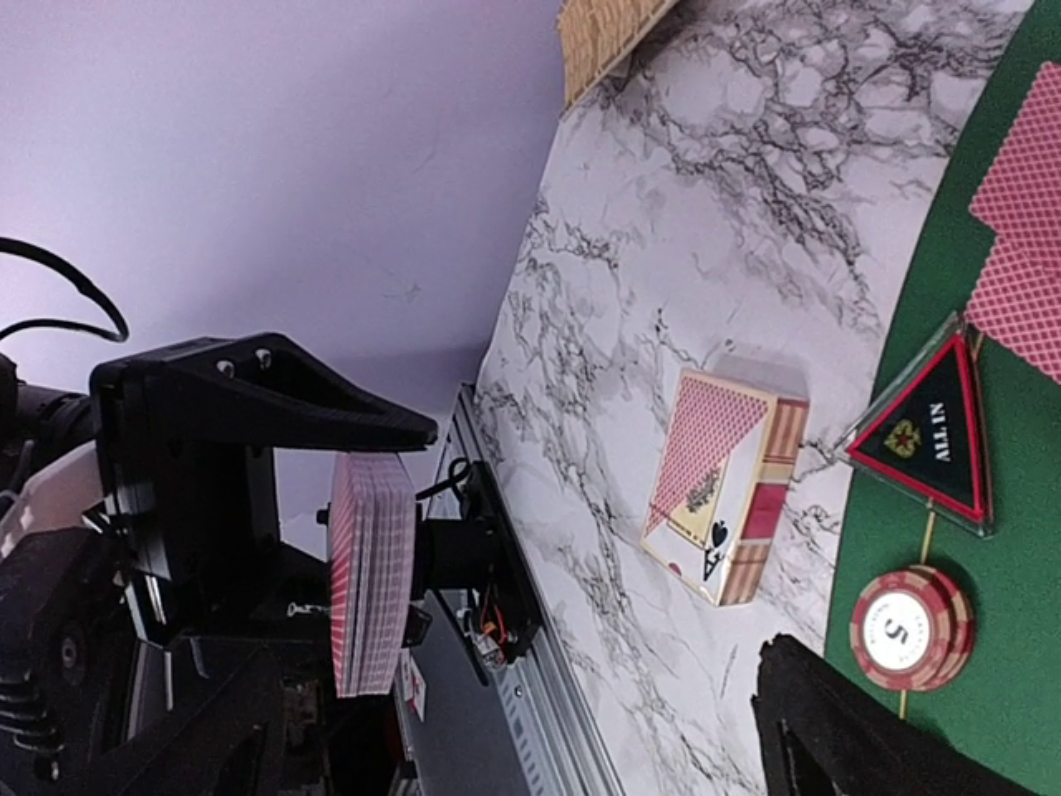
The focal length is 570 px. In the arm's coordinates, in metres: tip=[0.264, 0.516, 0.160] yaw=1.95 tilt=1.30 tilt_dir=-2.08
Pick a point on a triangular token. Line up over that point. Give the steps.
Triangular token: at (919, 438)
Going straight down, the gripper lands at: (905, 616)
Gap right in the picture ≈ 0.013 m
Gap up in the picture ≈ 0.055 m
Picture right, in the arm's axes = (cos(yaw), sin(yaw)) = (cos(1.95), sin(1.95)) = (-0.370, 0.929)
Picture up, in the arm's axes = (-sin(yaw), cos(yaw)) = (-0.929, -0.370)
Move = gap right * picture right + gap up * picture up = 0.013 * (-0.370, 0.929) + 0.055 * (-0.929, -0.370) = (-0.056, -0.008) m
Goal = tip + move = (0.264, 0.516) + (-0.056, -0.008) = (0.208, 0.508) m
Length of the move = sqrt((-0.056)^2 + (-0.008)^2) = 0.057 m
Lined up before the move (within 0.02 m)? 0.057 >= 0.02, so no
